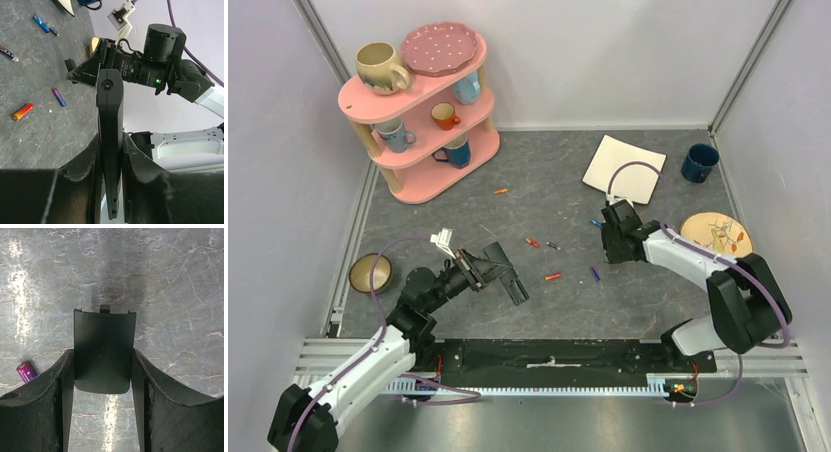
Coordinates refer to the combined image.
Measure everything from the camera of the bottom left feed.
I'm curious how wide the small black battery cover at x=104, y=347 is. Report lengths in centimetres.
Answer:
3.7cm
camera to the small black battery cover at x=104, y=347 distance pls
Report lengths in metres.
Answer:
0.132m
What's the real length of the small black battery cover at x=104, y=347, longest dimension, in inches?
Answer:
2.3in
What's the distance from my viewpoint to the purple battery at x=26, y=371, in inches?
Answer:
6.6in
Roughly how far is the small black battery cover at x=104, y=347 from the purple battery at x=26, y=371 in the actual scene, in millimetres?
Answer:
75mm
